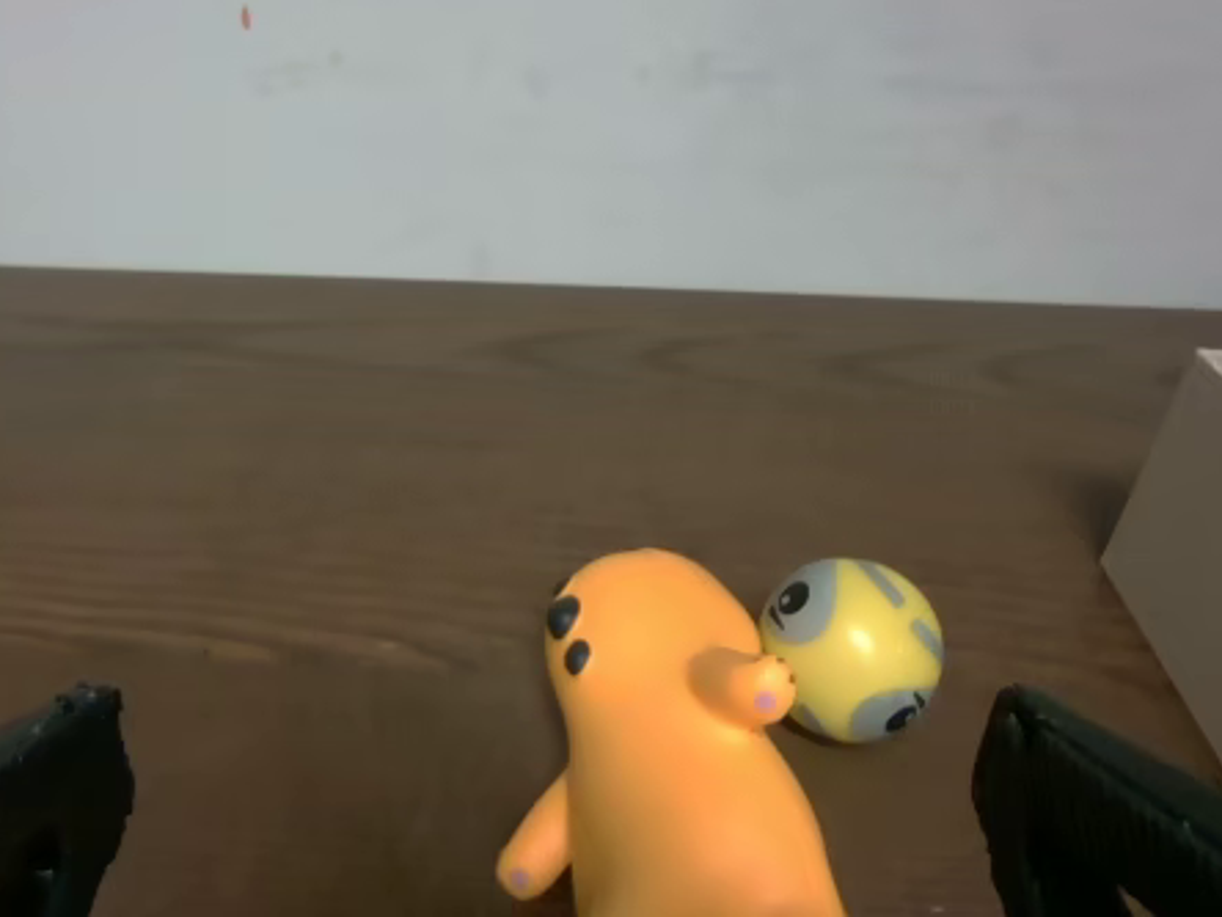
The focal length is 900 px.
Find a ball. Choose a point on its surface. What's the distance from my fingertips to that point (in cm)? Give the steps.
Where the fingertips would meet: at (532, 738), depth ≈ 9.5 cm
Ball: at (849, 618), depth ≈ 27.2 cm
Ahead = object depth - fingertip depth = 27.2 - 9.5 = 17.7 cm
Right of the fingertips ≈ 9.5 cm
Down from the fingertips ≈ 2.6 cm
Distance = √(ahead² + right² + down²) = √(17.7² + 9.5² + 2.6²) = 20.3 cm
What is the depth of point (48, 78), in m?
0.56
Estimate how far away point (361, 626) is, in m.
0.34
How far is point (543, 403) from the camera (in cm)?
48.0
